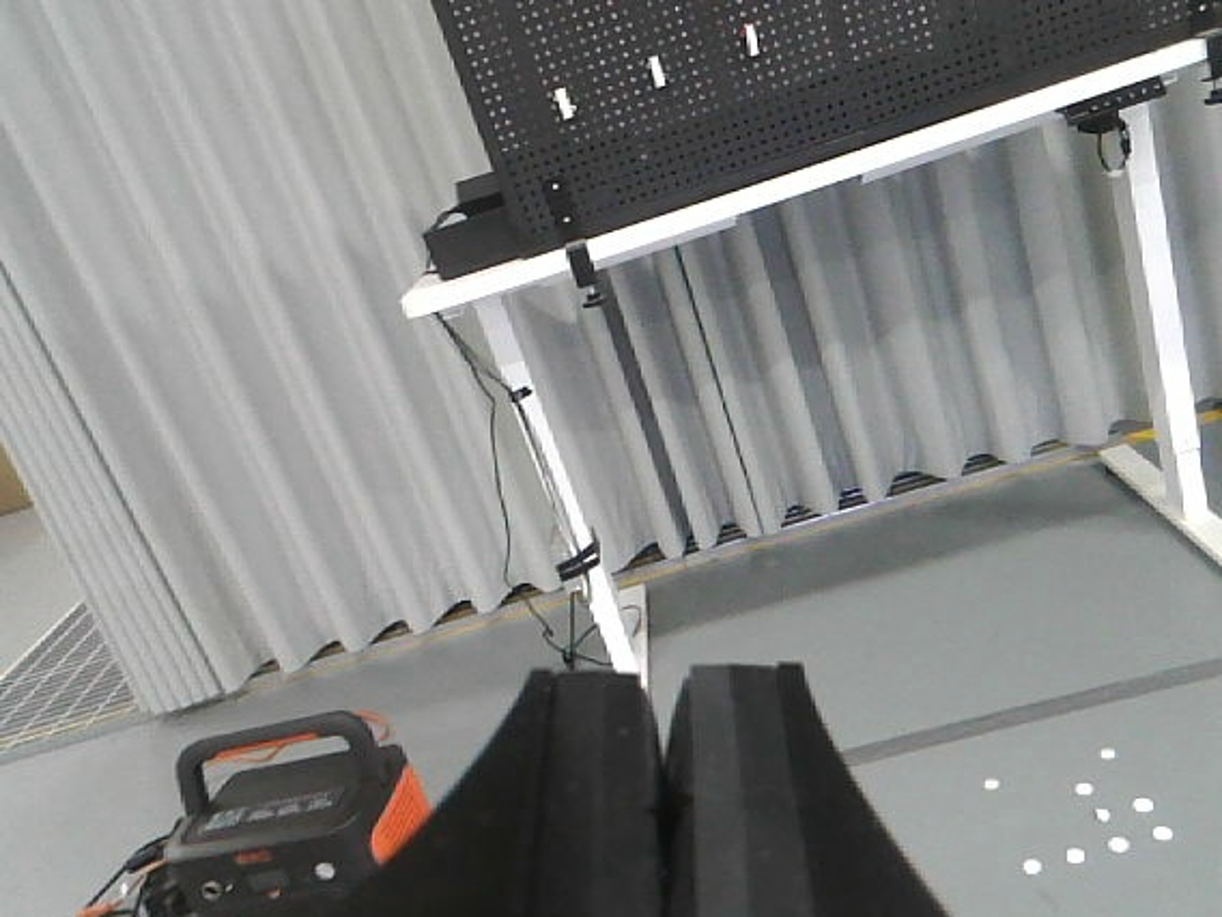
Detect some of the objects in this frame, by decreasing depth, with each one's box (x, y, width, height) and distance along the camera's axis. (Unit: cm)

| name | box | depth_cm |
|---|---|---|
| black clamp | [557, 536, 43, 47] | 186.8 |
| black clamp | [1061, 77, 105, 100] | 152.1 |
| black clamp | [544, 179, 61, 129] | 143.8 |

